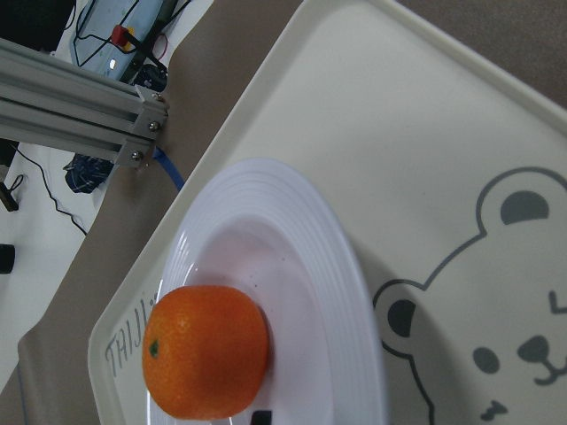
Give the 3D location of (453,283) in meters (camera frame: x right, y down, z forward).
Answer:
(0.073, 0.032, 0.178)

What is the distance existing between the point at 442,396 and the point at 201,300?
12.1cm

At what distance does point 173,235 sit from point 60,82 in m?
0.14

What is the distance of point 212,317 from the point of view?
0.673 feet

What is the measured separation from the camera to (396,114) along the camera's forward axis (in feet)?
0.68

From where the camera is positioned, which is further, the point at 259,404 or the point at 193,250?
the point at 193,250

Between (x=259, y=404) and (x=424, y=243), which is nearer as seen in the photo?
(x=424, y=243)

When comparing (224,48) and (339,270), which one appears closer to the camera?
(339,270)

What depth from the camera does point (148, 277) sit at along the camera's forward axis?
1.128 ft

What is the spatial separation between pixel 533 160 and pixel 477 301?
0.201ft

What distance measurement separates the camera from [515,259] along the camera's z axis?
163mm

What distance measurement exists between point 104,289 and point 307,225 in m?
0.31

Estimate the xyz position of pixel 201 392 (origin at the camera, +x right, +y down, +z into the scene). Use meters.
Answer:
(-0.040, 0.087, 0.195)

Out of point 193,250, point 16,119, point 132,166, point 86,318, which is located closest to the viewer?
point 193,250

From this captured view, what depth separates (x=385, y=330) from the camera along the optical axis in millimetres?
196

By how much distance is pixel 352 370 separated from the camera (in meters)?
0.13

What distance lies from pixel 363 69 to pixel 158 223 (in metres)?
0.21

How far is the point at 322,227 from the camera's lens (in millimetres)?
152

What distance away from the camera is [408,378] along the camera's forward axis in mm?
185

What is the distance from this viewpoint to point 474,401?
16.6cm

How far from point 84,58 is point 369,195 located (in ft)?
2.15

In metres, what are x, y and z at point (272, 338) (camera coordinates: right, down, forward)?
(-0.007, 0.070, 0.223)

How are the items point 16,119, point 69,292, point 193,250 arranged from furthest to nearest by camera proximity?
point 69,292
point 16,119
point 193,250
